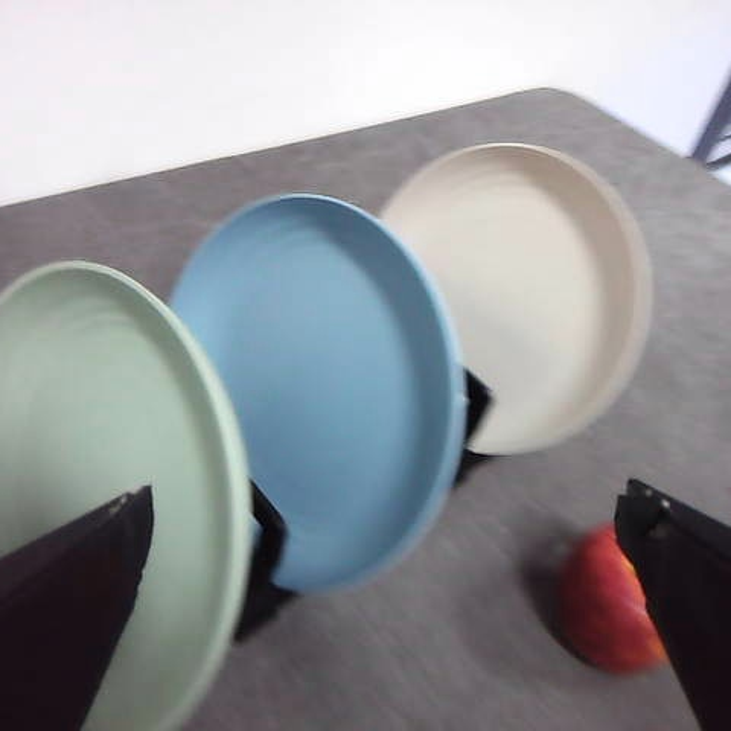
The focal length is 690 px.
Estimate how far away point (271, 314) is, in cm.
39.4
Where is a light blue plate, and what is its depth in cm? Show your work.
Location: (319, 319)
Endpoints: (269, 200), (401, 554)
Size in the image = sqrt((401 - 269)^2 + (554 - 200)^2) = 378 px
Real size ≈ 19.6 cm
Depth = focal length * real size / size in the image = 690 * 19.6 / 378 = 35.8 cm
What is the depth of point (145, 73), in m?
0.596
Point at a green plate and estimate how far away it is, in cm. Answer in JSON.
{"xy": [84, 399], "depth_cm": 34.4}
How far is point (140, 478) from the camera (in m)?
0.320
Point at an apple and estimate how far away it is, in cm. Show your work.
Location: (606, 623)
Endpoints: (577, 544), (624, 671)
Size in the image = sqrt((624 - 577)^2 + (671 - 544)^2) = 135 px
Real size ≈ 7.1 cm
Depth = focal length * real size / size in the image = 690 * 7.1 / 135 = 36.3 cm
